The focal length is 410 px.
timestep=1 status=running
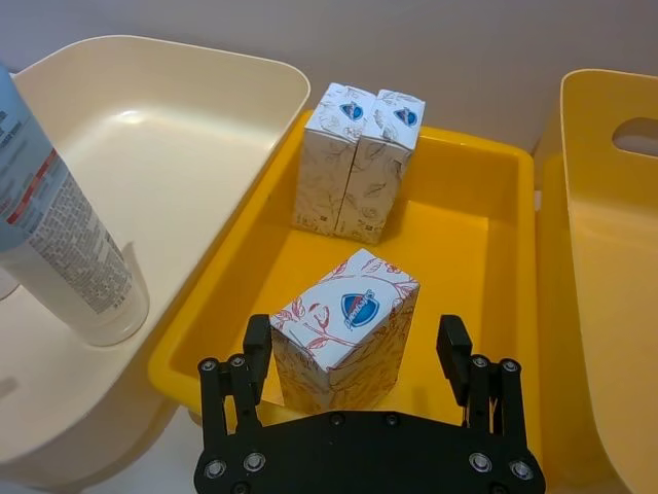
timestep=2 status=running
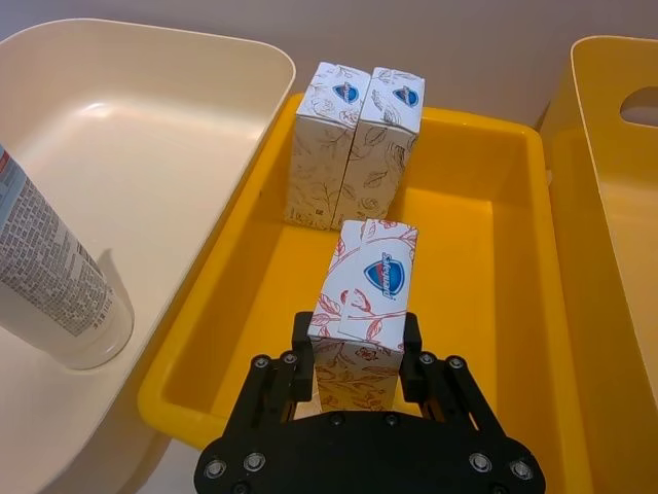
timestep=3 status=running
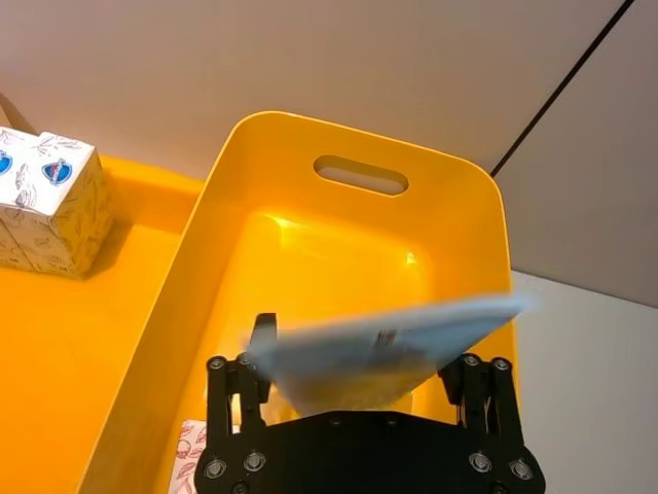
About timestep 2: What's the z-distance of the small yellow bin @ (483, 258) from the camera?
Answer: It's about 29.5 centimetres away.
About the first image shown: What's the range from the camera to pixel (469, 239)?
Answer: 33.5 centimetres or so.
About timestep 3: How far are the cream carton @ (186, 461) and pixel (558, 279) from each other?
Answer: Roughly 37.7 centimetres in a straight line.
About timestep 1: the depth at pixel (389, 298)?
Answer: Around 17.8 centimetres.
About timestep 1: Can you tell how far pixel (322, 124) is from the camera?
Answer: 25.8 centimetres.
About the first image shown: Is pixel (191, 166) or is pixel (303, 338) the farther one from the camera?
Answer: Farther: pixel (191, 166)
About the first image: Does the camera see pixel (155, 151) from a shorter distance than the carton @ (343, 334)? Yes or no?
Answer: No
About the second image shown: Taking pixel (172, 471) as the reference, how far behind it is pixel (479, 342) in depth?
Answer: About 4.6 centimetres further away.
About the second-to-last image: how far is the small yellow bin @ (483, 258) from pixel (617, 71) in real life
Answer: approx 15.9 centimetres
